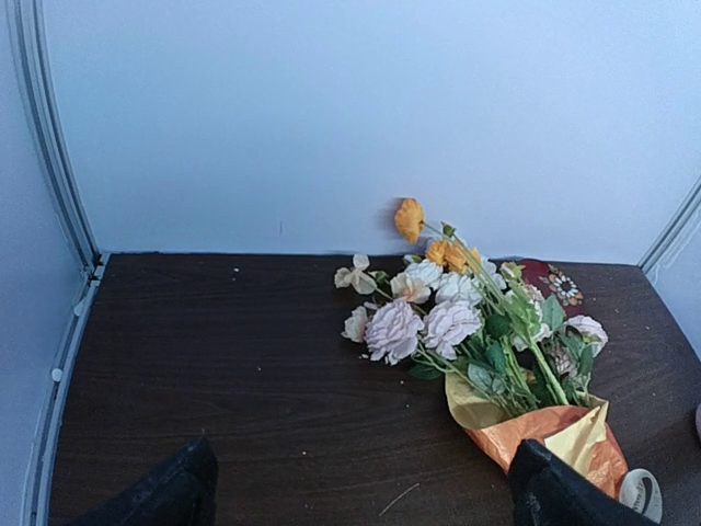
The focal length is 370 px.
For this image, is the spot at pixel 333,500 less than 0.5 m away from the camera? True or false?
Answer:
True.
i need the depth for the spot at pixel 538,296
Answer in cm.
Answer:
Around 47 cm.
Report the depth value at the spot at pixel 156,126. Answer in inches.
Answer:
Around 15 in.
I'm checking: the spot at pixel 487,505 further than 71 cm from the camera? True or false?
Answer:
False.
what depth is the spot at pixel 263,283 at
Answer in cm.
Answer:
Around 49 cm.
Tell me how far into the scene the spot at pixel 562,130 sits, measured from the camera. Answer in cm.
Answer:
Around 47 cm.
